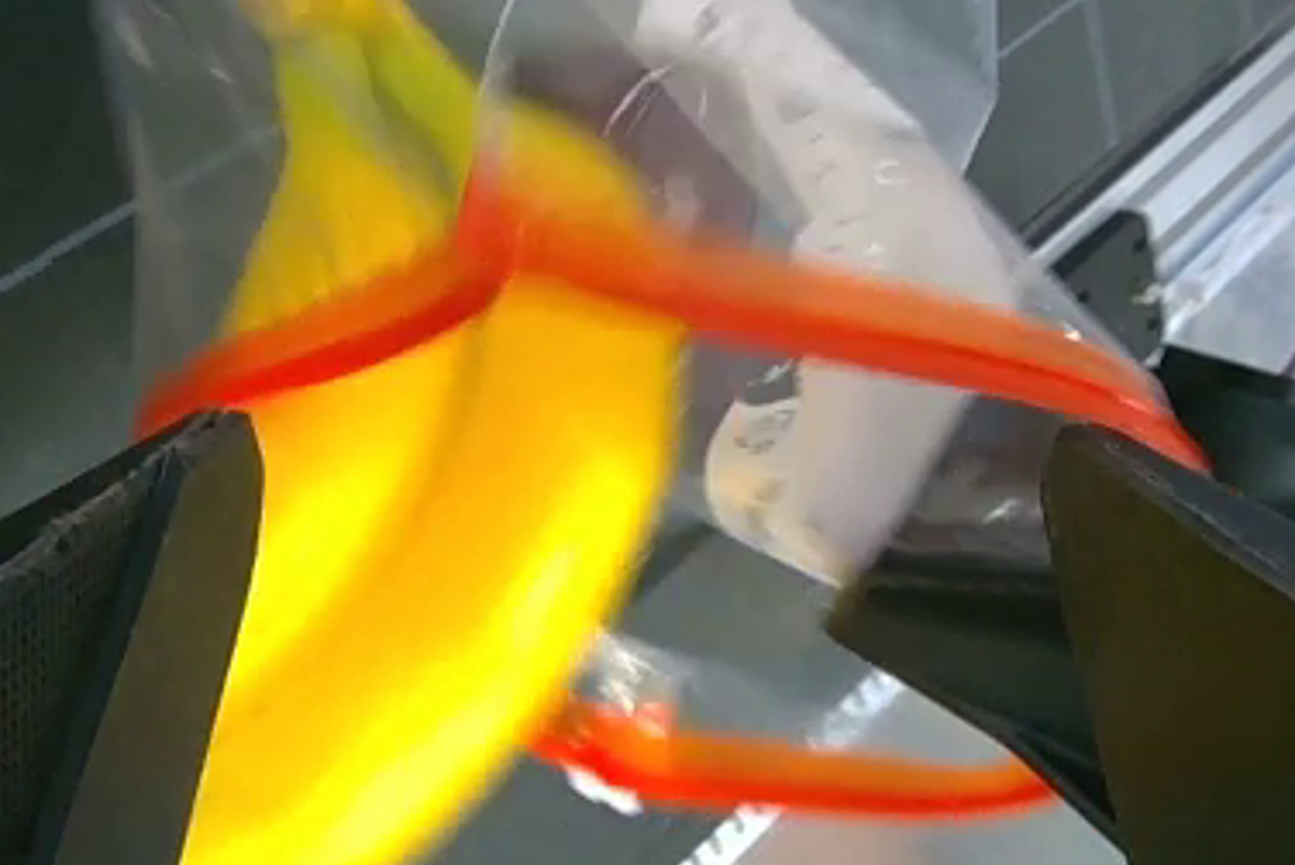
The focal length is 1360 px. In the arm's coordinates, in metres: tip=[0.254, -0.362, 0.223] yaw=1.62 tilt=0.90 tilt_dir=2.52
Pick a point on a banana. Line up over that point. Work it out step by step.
Banana: pixel (408, 487)
Going straight down, the gripper lands at: (479, 374)
Offset right in the picture ≈ -0.008 m
Offset up in the picture ≈ -0.016 m
Picture right, in the arm's axes = (cos(yaw), sin(yaw)) = (cos(1.62), sin(1.62)) = (-0.049, 0.999)
Picture up, in the arm's axes = (-sin(yaw), cos(yaw)) = (-0.999, -0.049)
Move = offset right · picture right + offset up · picture up = -0.008 · (-0.049, 0.999) + (-0.016) · (-0.999, -0.049) = (0.016, -0.007) m
Target = tip + move = (0.254, -0.362) + (0.016, -0.007) = (0.270, -0.369) m
Length of the move = √(0.016² + (-0.007)²) = 0.017 m
Lined up before the move (within 0.02 m)? 0.017 < 0.02, so yes
